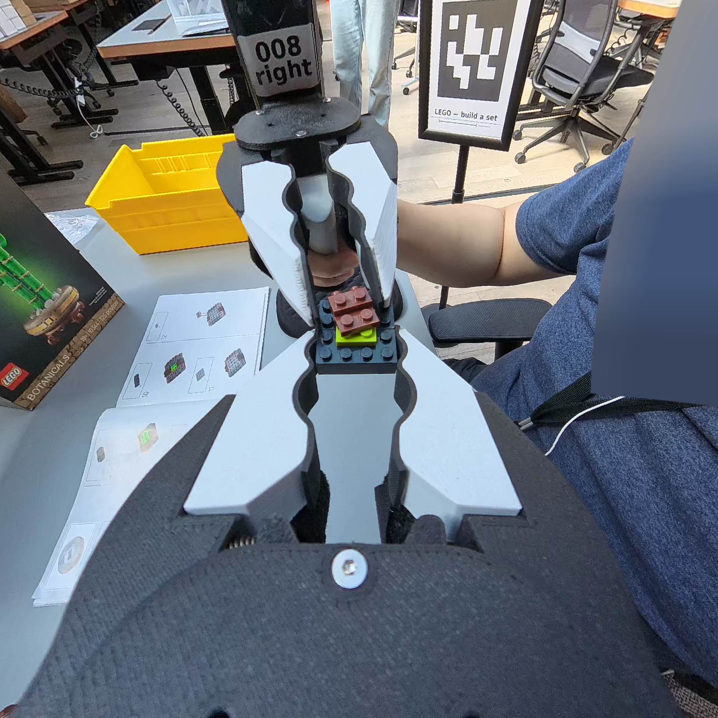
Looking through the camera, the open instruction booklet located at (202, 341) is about 42.8 centimetres away.
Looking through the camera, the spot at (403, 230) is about 31.3 centimetres away.
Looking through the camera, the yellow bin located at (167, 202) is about 47.2 centimetres away.
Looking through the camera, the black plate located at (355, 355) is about 11.8 centimetres away.
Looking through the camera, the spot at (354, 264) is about 21.7 centimetres away.
